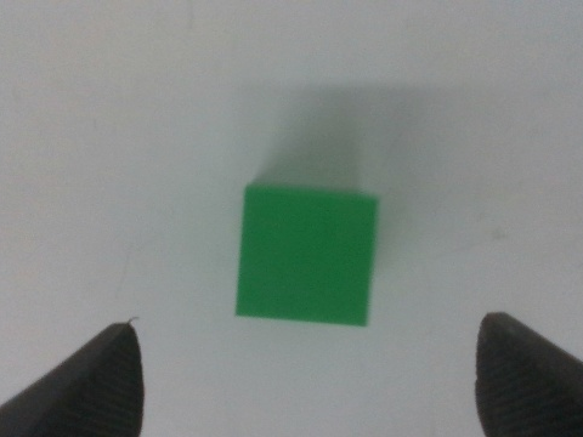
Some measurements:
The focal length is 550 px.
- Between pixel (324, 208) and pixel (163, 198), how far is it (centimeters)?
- 8.4 centimeters.
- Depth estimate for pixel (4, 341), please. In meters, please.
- 0.251 meters.
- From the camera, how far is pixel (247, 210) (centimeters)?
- 19.9 centimeters.
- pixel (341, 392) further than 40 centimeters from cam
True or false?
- False.
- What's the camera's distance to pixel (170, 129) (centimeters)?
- 24.3 centimeters.
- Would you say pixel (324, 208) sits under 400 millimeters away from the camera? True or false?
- True.
